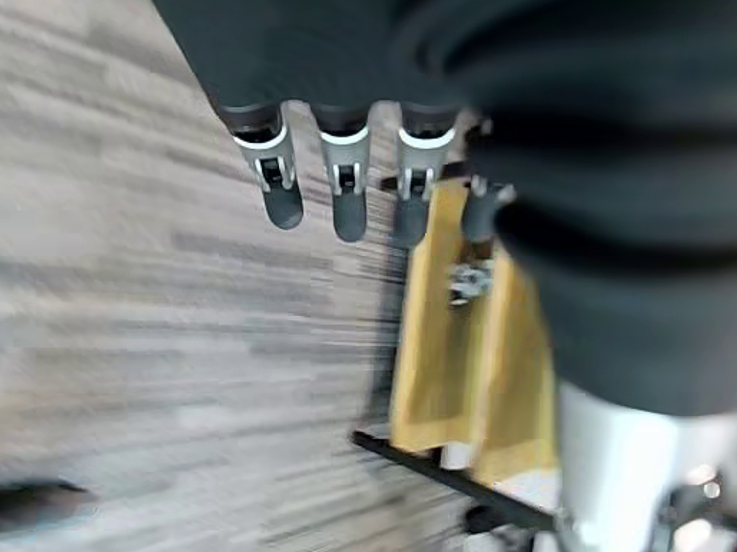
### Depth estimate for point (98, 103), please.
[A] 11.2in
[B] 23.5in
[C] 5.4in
B

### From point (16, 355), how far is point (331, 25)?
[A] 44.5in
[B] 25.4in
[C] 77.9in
B

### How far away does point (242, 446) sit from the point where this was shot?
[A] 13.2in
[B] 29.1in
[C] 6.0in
B

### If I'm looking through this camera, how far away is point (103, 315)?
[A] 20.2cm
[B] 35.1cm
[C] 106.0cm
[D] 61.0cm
D

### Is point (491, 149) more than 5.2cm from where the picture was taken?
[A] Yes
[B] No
A

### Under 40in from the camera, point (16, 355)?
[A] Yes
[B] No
A

